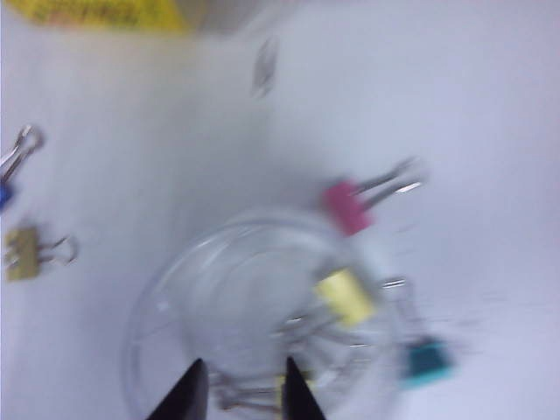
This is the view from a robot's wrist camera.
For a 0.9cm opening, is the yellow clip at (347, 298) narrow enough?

no

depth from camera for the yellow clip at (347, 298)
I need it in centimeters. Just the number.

19.3

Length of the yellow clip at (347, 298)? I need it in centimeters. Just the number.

2.8

